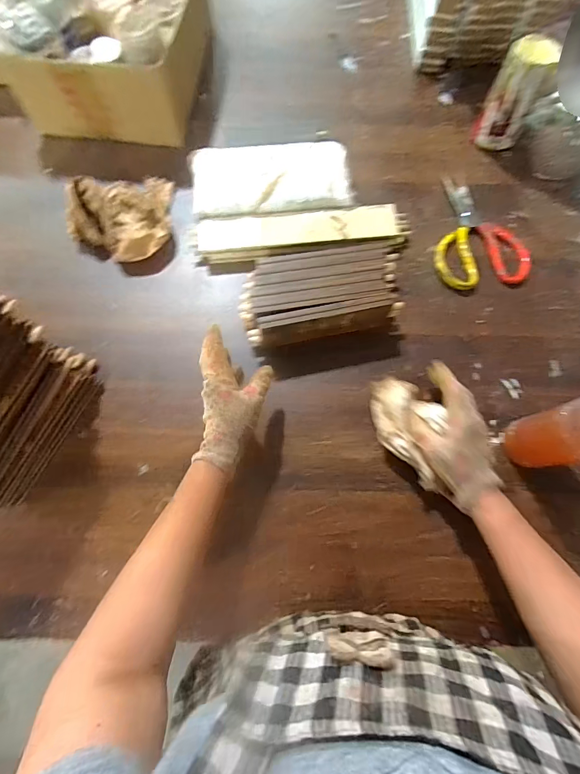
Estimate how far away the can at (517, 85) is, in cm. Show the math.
Edge pixels: (547, 36), (489, 151)
Real size: about 19.7 cm
Apparent size = sqrt((547 - 489)^2 + (151 - 36)^2) = 129 px
Focal length: about 380 px
Depth = focal length * real size / apparent size = 380 * 19.7 / 129 = 58.0 cm
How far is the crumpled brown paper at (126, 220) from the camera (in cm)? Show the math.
Edge pixels: (66, 218), (171, 218)
Real size: about 15.3 cm
Apparent size = 171 - 66 = 105 px
Depth = focal length * real size / apparent size = 380 * 15.3 / 105 = 55.4 cm
